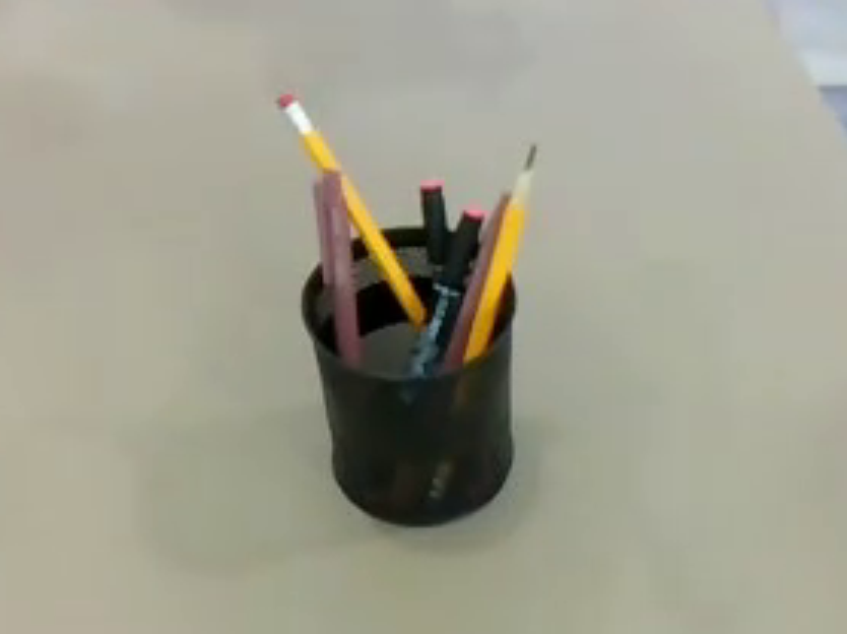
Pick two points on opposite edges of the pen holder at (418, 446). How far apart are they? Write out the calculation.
Actual span ≈ 7.1 cm
Edge pixels: (324, 385), (507, 385)
Apparent span = 507 - 324 = 183 px
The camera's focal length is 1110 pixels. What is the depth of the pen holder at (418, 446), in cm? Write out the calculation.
Distance from the camera = focal length · actual span / apparent span = 1110 · 7.1 / 183 = 43.1 cm
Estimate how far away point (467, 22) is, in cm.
70.8
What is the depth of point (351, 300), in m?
0.44
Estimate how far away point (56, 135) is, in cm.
67.0
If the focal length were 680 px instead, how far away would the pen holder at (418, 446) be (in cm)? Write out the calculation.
Distance from the camera = focal length · actual span / apparent span = 680 · 7.1 / 183 = 26.4 cm
